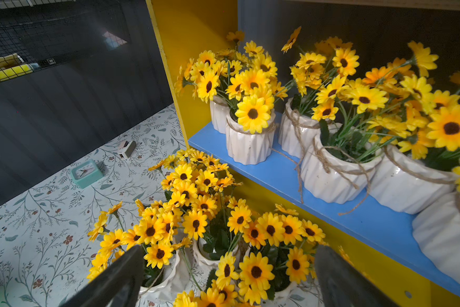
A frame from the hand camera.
Operator: If you push the twine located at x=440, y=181 sideways from its left side, as seen from the camera, does it move away from the gripper or toward the gripper?
[A] toward the gripper
[B] away from the gripper
Robot: B
Operator: Are both of these false from the camera's view: 'the twine is left of the gripper' and 'the gripper is right of the twine'?
[A] yes
[B] no
Robot: A
Operator: If you guide a person facing the camera toward the white pot located at x=396, y=187 by clock directions, with 12 straight ahead, is it closer to 9 o'clock or 3 o'clock?
[A] 3 o'clock
[B] 9 o'clock
Robot: B
